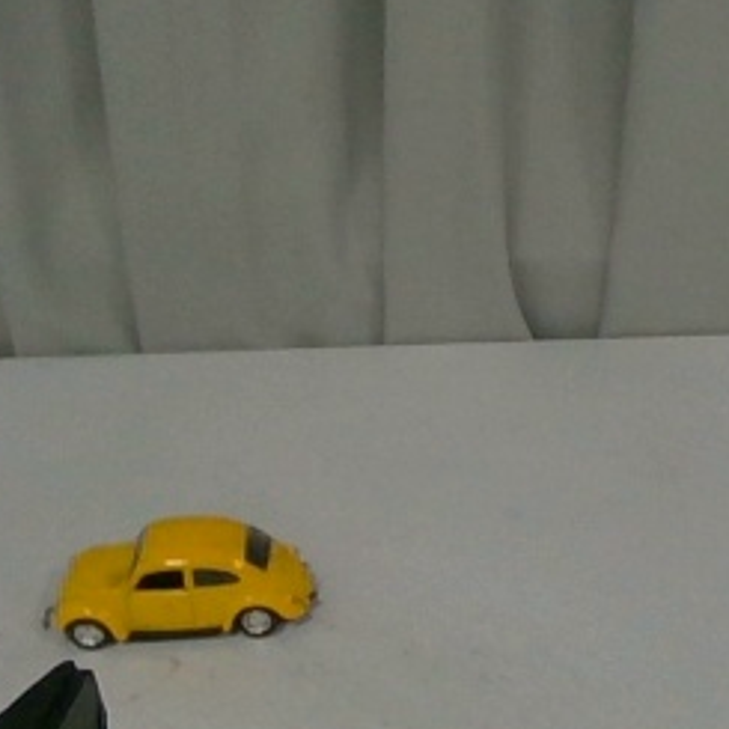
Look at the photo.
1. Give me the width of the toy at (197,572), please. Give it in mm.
48 millimeters
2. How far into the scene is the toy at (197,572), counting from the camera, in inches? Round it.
18 inches
